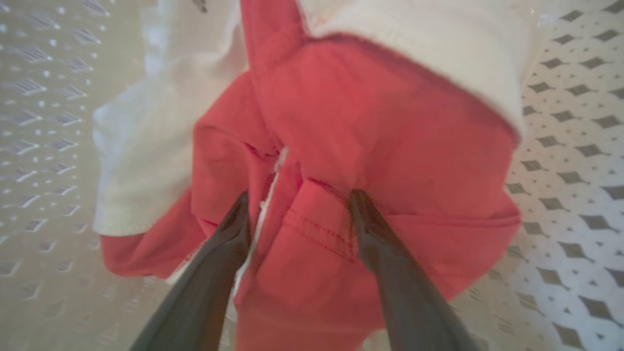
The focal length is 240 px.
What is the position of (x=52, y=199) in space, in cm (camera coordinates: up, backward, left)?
(-1.4, -10.4, 11.9)

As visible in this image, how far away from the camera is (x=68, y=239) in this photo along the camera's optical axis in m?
0.110

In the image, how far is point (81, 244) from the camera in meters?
0.115

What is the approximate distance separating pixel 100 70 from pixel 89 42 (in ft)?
0.040

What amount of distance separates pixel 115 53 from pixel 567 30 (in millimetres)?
203

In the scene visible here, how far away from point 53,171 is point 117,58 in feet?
0.194

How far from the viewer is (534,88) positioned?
0.111 meters

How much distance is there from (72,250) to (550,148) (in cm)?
22.7

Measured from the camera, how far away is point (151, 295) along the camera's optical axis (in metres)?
0.131

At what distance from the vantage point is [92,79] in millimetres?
102

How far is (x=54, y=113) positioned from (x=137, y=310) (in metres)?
0.103

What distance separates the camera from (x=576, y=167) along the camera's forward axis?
0.091 m

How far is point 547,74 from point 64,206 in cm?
23.8

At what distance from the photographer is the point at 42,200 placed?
0.330ft

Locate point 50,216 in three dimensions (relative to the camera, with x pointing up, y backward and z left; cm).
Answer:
(-2.2, -10.5, 12.0)

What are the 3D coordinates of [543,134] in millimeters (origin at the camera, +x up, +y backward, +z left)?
(16, -105, -107)

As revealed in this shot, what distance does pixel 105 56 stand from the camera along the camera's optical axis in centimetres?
10.2

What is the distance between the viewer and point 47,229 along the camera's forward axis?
0.337 ft
